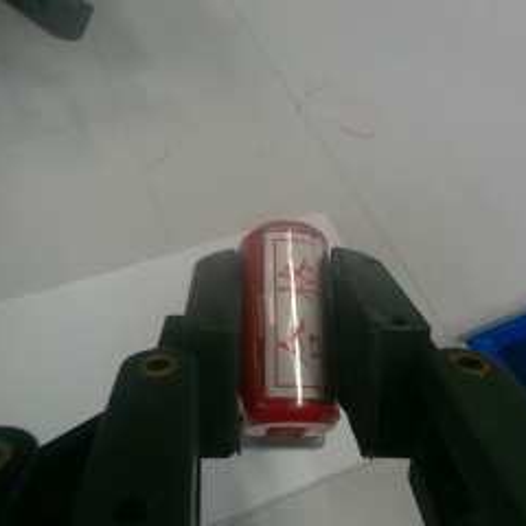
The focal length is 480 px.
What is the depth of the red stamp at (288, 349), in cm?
9.7
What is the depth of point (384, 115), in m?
0.258
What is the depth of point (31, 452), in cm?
5.9
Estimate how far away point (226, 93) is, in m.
0.266
